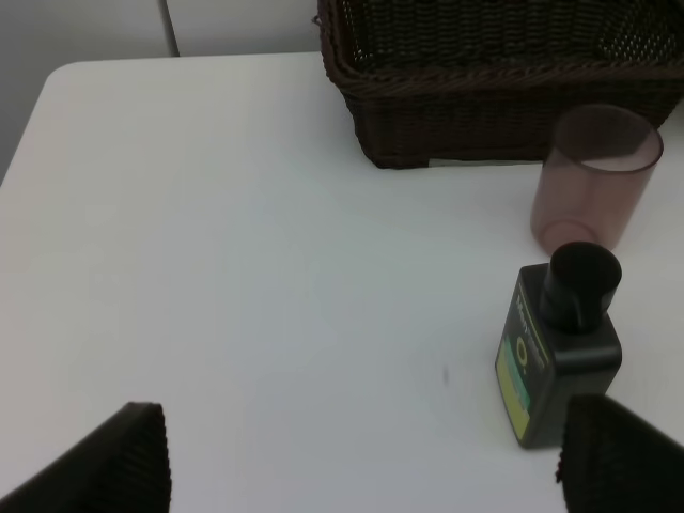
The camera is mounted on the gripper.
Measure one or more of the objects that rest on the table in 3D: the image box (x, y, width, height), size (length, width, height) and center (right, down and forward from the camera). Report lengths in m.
- black bottle: [496, 243, 126, 205], [0.064, 0.035, 0.133], [0.112, 0.051, 0.353] m

